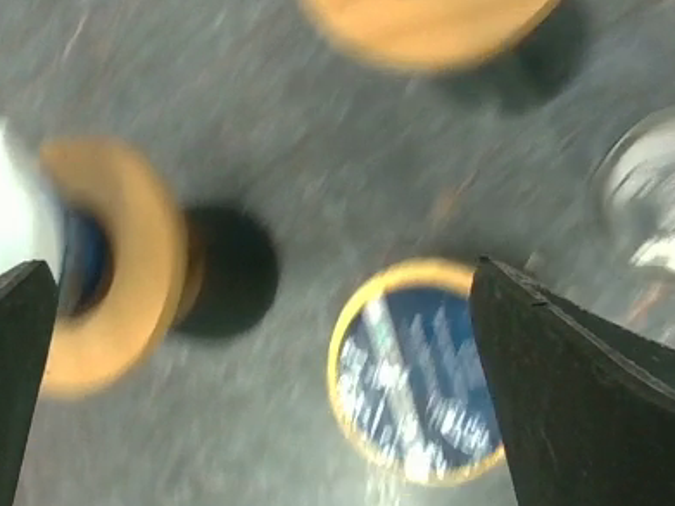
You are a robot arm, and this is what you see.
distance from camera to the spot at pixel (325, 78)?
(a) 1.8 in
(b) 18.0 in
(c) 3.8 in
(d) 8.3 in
(b)
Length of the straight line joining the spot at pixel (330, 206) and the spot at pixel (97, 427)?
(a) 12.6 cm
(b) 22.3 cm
(b)
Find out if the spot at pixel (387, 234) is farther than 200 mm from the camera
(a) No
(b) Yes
(b)
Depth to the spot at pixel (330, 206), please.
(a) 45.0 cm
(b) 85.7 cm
(a)
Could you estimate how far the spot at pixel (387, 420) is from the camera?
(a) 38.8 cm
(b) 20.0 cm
(a)
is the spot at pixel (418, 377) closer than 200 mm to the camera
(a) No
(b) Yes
(a)
